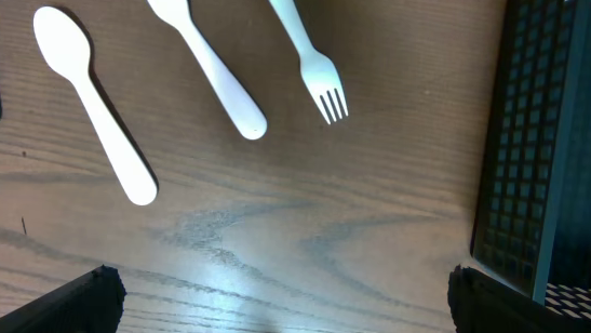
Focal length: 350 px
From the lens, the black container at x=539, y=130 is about 22.3cm away.
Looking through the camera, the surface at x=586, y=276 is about 28.8cm away.
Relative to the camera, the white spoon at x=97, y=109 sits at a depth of 25.9cm.
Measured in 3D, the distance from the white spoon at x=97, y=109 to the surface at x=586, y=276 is 40.5cm.
